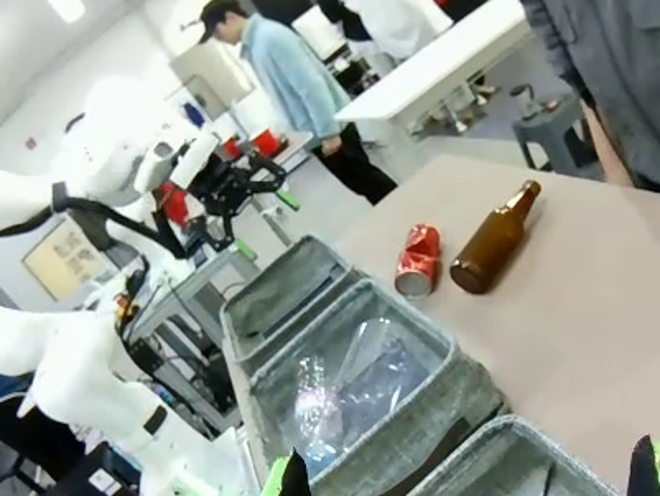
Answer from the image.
what is distance of the spot at pixel column 119, row 304 to the camera
(A) 1.51 m
(B) 2.55 m
=> (B)
Which is the far one, the spot at pixel column 425, row 178 or the spot at pixel column 594, row 30?
(A) the spot at pixel column 425, row 178
(B) the spot at pixel column 594, row 30
=> (A)
Using depth, how far is the spot at pixel column 478, row 196 from the spot at pixel column 371, row 117?
(A) 0.60 m
(B) 0.31 m
(C) 2.20 m
(D) 1.15 m
=> (D)
Would you say the spot at pixel column 478, row 196 or the spot at pixel column 562, row 142 is farther from the camera?
(A) the spot at pixel column 478, row 196
(B) the spot at pixel column 562, row 142
=> (B)
Distance, the spot at pixel column 119, row 304 to the spot at pixel column 48, row 150?
(A) 3.78 m
(B) 15.48 m
(C) 7.65 m
=> (A)
Need depth of the spot at pixel column 371, row 117 from the camera.
(A) 0.27 m
(B) 1.03 m
(C) 0.52 m
(D) 2.02 m
=> (D)
What's the depth to the spot at pixel column 48, row 150?
(A) 2.62 m
(B) 5.57 m
(C) 3.82 m
=> (B)
